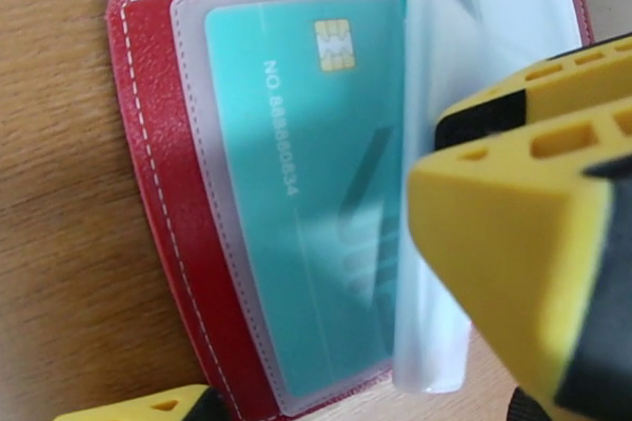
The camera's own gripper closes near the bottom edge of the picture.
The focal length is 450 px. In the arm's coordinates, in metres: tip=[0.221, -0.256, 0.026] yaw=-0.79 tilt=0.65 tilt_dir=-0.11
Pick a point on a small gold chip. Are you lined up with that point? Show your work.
Small gold chip: pixel (334, 46)
Spot straight below the gripper: (348, 372)
Error right in the picture ≈ -0.005 m
Error up in the picture ≈ 0.078 m
Picture right, in the arm's axes = (cos(yaw), sin(yaw)) = (cos(-0.79), sin(-0.79)) = (0.704, -0.710)
Picture up, in the arm's axes = (-sin(yaw), cos(yaw)) = (0.710, 0.704)
Move = error right × picture right + error up × picture up = -0.005 × (0.704, -0.710) + 0.078 × (0.710, 0.704) = (0.052, 0.058) m
New position = tip + move = (0.221, -0.256) + (0.052, 0.058) = (0.273, -0.198) m
Length of the move = √(0.052² + 0.058²) = 0.078 m
Lined up (within 0.02 m)? 0.078 ≥ 0.02, so no
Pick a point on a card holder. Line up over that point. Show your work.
Card holder: pixel (144, 169)
Spot straight below the gripper: (348, 372)
Error right in the picture ≈ -0.045 m
Error up in the picture ≈ 0.051 m
Picture right, in the arm's axes = (cos(yaw), sin(yaw)) = (cos(-0.79), sin(-0.79)) = (0.704, -0.710)
Picture up, in the arm's axes = (-sin(yaw), cos(yaw)) = (0.710, 0.704)
Move = error right × picture right + error up × picture up = -0.045 × (0.704, -0.710) + 0.051 × (0.710, 0.704) = (0.005, 0.068) m
New position = tip + move = (0.221, -0.256) + (0.005, 0.068) = (0.226, -0.188) m
Length of the move = √(0.005² + 0.068²) = 0.068 m
Lined up already (within 0.02 m)? 0.068 ≥ 0.02, so no
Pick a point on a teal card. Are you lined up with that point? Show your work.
Teal card: pixel (287, 201)
Spot straight below the gripper: (348, 372)
Error right in the picture ≈ -0.015 m
Error up in the picture ≈ 0.044 m
Picture right, in the arm's axes = (cos(yaw), sin(yaw)) = (cos(-0.79), sin(-0.79)) = (0.704, -0.710)
Picture up, in the arm's axes = (-sin(yaw), cos(yaw)) = (0.710, 0.704)
Move = error right × picture right + error up × picture up = -0.015 × (0.704, -0.710) + 0.044 × (0.710, 0.704) = (0.021, 0.042) m
New position = tip + move = (0.221, -0.256) + (0.021, 0.042) = (0.242, -0.214) m
Length of the move = √(0.021² + 0.042²) = 0.047 m
Lined up (within 0.02 m)? 0.047 ≥ 0.02, so no
